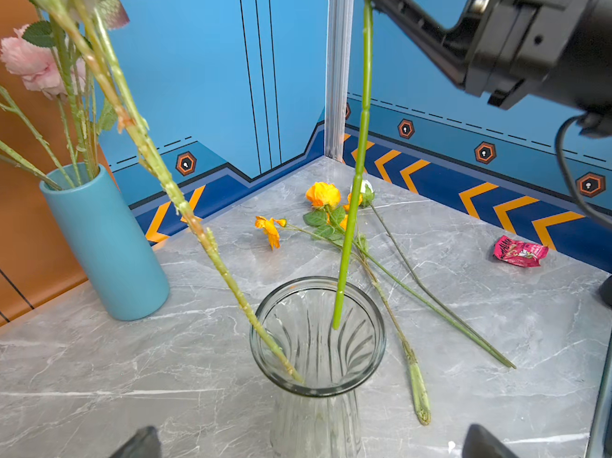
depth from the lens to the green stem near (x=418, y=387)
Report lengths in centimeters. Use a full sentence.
Along the camera's viewing axis, the green stem near (x=418, y=387) is 41.4 centimeters out.
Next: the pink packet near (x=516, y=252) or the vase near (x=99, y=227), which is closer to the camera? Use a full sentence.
Checking the pink packet near (x=516, y=252) against the vase near (x=99, y=227), the one with less depth is the vase.
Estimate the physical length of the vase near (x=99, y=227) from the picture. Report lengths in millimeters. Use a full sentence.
Taking its longest dimension, the vase near (x=99, y=227) measures about 205 millimeters.
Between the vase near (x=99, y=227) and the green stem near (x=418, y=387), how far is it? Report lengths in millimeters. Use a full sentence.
The vector from the green stem near (x=418, y=387) to the vase near (x=99, y=227) has a length of 454 millimeters.
